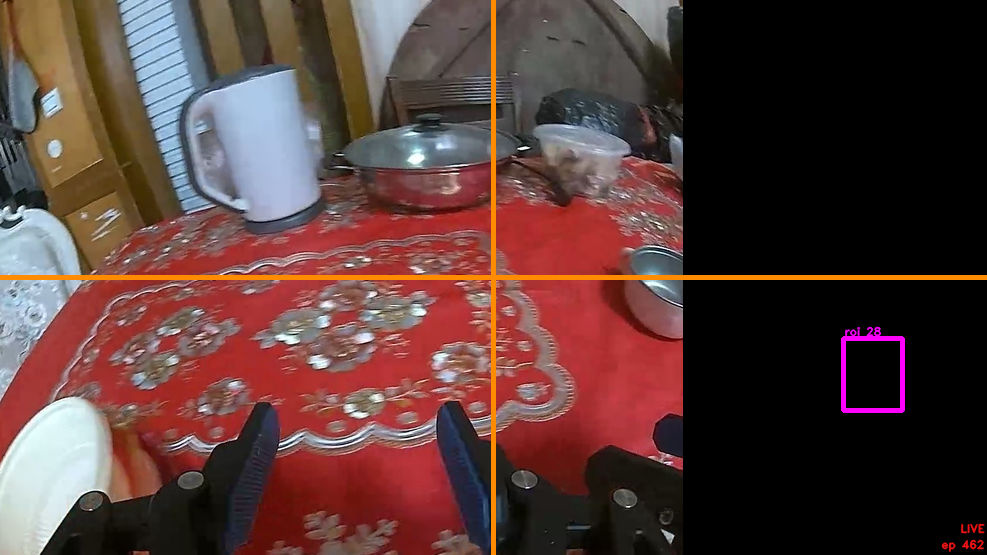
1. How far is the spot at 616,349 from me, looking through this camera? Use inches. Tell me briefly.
About 9.3 inches from the camera.
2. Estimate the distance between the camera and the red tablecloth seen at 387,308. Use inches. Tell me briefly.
Around 13.5 inches.
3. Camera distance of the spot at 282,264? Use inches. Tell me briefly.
Somewhere near 17.9 inches.
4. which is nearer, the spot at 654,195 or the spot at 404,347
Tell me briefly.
The spot at 404,347 is closest.
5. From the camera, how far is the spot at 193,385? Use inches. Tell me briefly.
About 12.1 inches.
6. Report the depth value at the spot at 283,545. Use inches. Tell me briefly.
Depth: 6.9 inches.
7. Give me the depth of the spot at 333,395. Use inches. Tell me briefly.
Depth: 10.7 inches.
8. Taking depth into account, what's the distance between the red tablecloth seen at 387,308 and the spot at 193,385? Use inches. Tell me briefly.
It's about 7.9 inches.
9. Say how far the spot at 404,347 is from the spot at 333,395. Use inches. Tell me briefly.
Best guess: 2.9 inches.
